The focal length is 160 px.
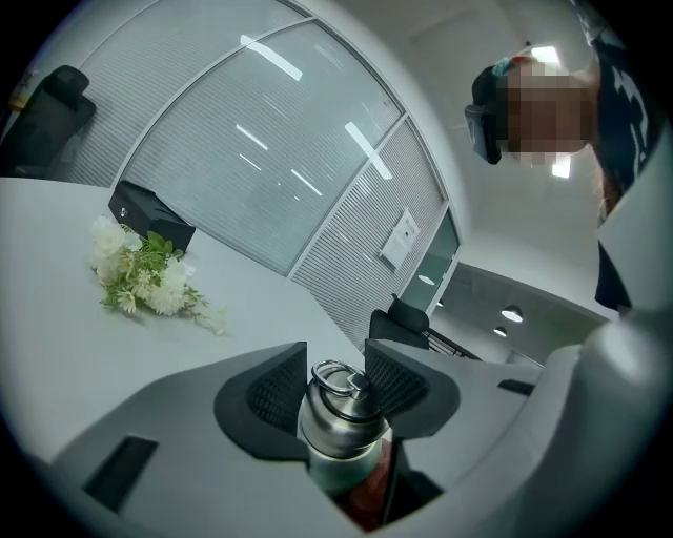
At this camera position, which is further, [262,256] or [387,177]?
[387,177]

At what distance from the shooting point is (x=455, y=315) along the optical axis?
3304mm

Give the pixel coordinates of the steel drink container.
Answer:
(340, 420)

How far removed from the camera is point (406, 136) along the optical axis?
102.9cm

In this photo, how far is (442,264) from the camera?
1898mm

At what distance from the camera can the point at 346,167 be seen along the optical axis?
884mm

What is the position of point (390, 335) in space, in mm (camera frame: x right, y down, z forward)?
(294, 364, 773)

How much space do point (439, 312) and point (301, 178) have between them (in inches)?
171.23

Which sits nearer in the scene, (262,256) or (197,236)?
(197,236)

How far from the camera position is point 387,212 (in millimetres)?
1141

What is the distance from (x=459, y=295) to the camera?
11.102ft

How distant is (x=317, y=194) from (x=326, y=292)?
0.628 meters

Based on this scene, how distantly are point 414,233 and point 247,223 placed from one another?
1.317 metres

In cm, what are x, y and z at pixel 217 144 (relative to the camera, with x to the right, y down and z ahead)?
(-54.7, -57.2, 52.6)

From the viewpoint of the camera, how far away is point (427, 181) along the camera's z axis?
4.232ft

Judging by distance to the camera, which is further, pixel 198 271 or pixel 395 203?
pixel 395 203

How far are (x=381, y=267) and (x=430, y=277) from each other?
100.5cm

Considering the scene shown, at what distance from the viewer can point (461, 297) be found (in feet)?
10.949
